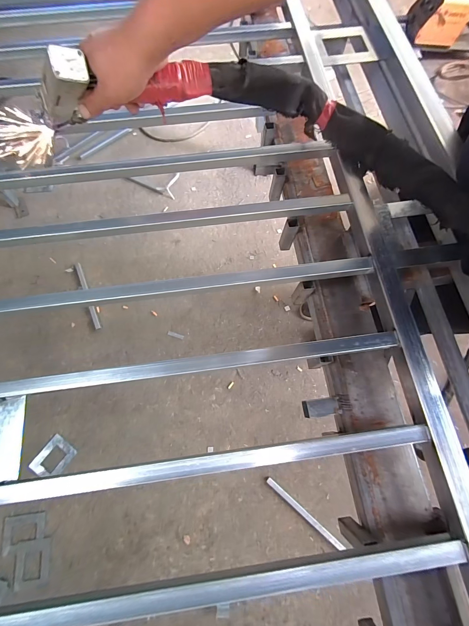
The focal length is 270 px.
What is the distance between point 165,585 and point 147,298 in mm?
1098

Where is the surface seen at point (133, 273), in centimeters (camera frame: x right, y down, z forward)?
(-48.9, -19.3, 130.8)

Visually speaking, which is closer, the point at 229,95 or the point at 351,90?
the point at 229,95

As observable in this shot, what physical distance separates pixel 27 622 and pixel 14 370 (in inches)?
43.58

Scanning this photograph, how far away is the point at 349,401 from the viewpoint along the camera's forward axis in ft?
1.343

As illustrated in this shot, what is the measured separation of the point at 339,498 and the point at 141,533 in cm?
77.3

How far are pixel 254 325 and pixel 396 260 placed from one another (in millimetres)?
864

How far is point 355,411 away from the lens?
0.411 m

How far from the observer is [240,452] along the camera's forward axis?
0.329 meters

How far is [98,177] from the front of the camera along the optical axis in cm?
47.1

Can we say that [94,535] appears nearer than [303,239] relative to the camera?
No

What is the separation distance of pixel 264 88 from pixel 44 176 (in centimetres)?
38.5

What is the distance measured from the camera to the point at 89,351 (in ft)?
3.918

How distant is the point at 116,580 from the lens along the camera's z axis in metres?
0.910

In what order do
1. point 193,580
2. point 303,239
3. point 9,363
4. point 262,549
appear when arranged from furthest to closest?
point 9,363
point 262,549
point 303,239
point 193,580

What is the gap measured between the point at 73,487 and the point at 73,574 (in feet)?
3.285

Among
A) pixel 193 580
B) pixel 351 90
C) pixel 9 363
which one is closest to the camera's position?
pixel 193 580

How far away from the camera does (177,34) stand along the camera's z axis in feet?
0.960

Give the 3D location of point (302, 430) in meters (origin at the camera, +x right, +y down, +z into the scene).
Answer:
(0.277, 0.479, 1.106)

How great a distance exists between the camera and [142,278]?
130.4 cm

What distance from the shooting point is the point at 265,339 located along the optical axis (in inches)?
47.91

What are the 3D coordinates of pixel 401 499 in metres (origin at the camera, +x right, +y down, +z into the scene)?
(0.230, 0.258, 0.375)

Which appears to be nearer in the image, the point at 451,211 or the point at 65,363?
the point at 451,211
